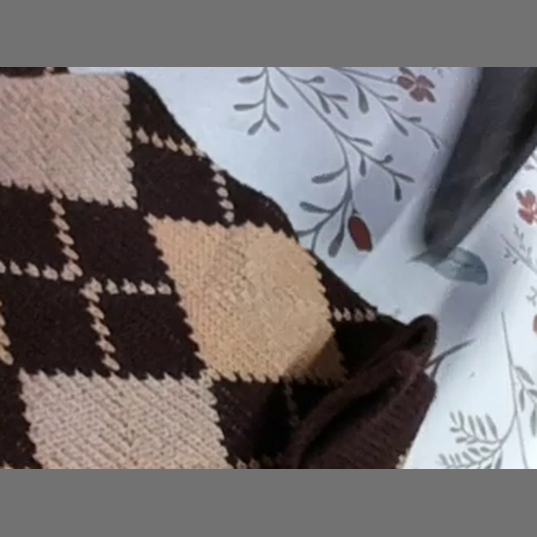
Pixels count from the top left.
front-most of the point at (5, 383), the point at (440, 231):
The point at (5, 383).
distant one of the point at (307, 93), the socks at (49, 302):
The point at (307, 93).
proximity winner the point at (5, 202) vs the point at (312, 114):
The point at (5, 202).
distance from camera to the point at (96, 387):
8.9 cm.
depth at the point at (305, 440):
9.4 cm.
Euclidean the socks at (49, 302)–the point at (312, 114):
9.7 cm.
